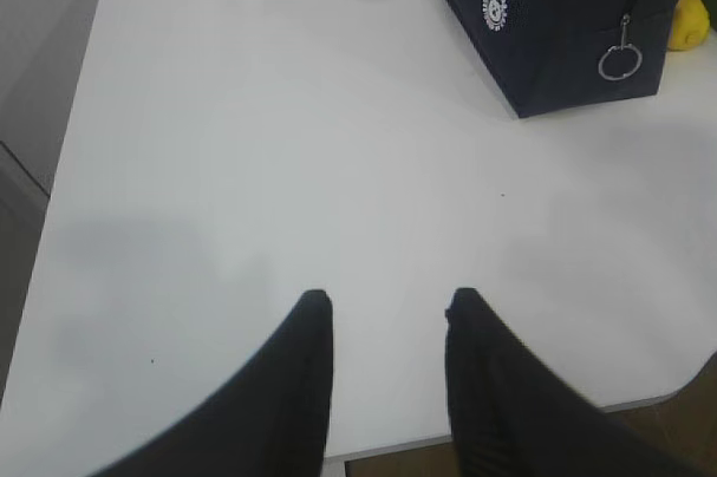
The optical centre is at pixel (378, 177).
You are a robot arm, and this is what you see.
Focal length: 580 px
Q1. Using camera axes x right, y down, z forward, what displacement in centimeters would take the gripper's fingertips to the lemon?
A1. [22.7, -14.7, 31.1]

